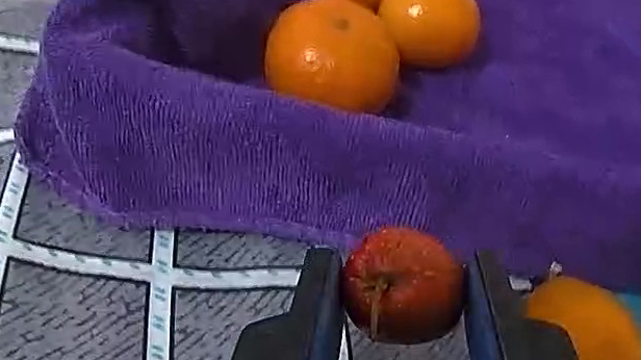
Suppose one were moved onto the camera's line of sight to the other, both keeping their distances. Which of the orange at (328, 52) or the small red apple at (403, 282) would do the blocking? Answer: The small red apple.
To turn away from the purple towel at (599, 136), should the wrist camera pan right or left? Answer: Left.
